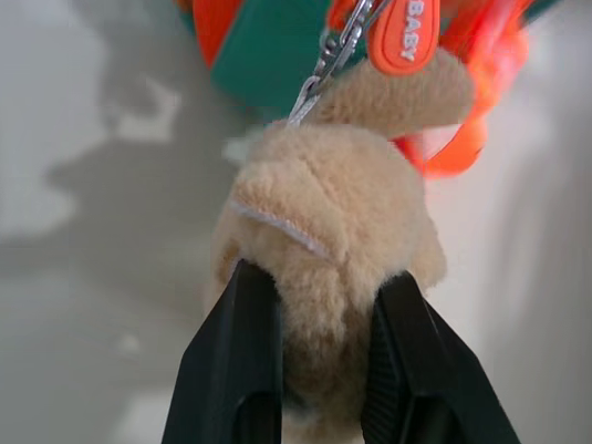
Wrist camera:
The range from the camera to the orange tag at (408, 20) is 94 millimeters.
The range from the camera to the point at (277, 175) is 76 millimeters.
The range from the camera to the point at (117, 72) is 203 millimeters.
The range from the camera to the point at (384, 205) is 78 millimeters.
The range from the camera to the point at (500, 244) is 250 millimeters.
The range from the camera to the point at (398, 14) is 93 millimeters.
